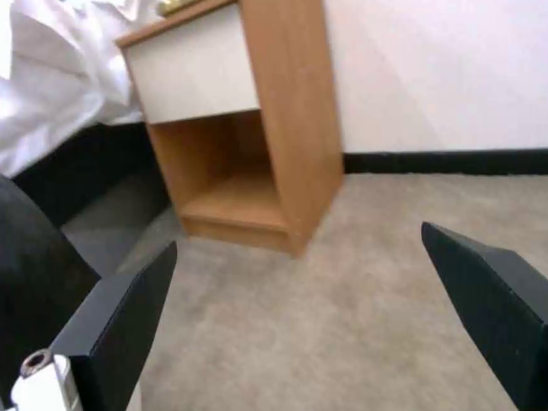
**How far does the camera sit from the spot at (x=301, y=119)? Reply in plain English.**
Relative to the camera, the spot at (x=301, y=119) sits at a depth of 69.6 cm.

**For the spot at (x=177, y=125) and the spot at (x=25, y=3), which is farther from the camera? Reply in plain English.**
Of the spot at (x=177, y=125) and the spot at (x=25, y=3), the more remote from the camera is the spot at (x=177, y=125).

**What distance separates the spot at (x=53, y=173) from the camera? Reply in plain English.**
The spot at (x=53, y=173) appears at a camera distance of 68.9 cm.

